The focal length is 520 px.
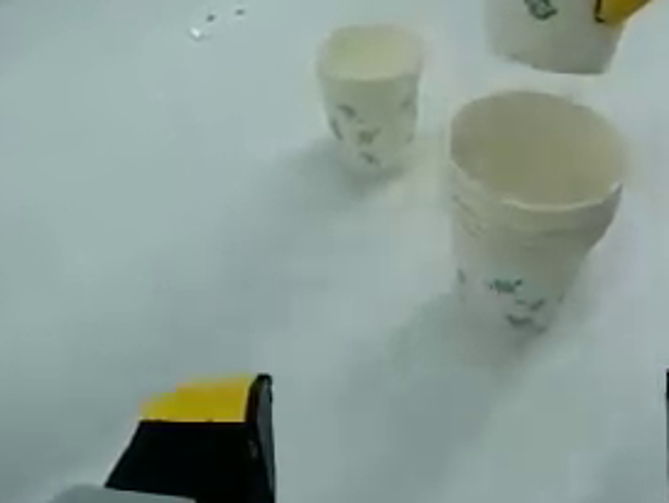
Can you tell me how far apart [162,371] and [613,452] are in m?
0.23

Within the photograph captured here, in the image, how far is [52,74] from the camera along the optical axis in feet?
1.64

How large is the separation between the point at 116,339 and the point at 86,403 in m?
0.04

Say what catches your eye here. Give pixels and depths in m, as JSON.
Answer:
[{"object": "single paper cup", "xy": [371, 92], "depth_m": 0.293}, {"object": "white round table", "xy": [109, 212], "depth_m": 0.350}]

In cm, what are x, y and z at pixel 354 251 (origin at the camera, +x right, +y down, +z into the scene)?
(1.1, 0.0, 30.4)

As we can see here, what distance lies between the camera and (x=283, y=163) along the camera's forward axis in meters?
0.36

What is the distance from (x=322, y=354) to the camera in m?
0.26

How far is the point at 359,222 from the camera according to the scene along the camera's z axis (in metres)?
0.32

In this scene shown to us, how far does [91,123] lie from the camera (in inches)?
16.70

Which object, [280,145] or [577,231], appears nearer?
[577,231]

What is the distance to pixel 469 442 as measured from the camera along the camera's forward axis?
0.732 feet

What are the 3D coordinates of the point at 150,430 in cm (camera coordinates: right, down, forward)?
(-3.8, 3.7, 9.7)

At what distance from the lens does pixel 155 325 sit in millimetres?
287

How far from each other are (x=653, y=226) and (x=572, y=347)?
0.350ft

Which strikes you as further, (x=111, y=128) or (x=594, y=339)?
(x=111, y=128)

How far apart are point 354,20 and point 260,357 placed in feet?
1.21

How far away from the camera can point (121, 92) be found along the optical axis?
0.45 metres

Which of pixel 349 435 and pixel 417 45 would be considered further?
pixel 417 45
